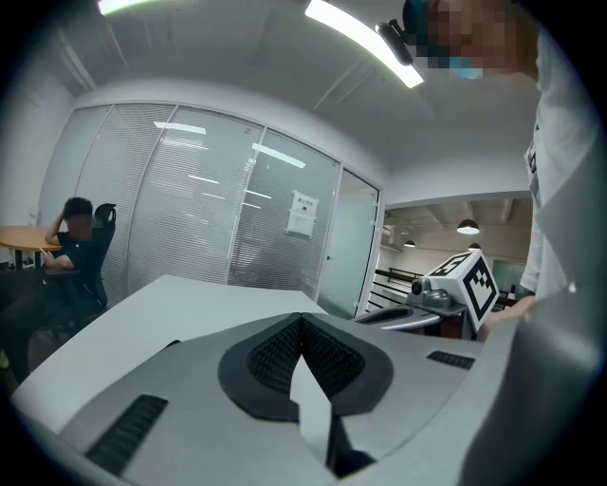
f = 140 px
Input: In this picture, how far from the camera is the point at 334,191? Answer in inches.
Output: About 71.2 in.
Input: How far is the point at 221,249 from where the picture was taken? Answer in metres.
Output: About 1.262 m.
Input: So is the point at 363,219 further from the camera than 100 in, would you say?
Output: No.
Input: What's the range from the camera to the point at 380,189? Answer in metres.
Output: About 2.262 m.
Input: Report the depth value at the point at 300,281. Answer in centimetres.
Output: About 164.9 cm.
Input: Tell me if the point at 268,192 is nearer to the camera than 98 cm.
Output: No.
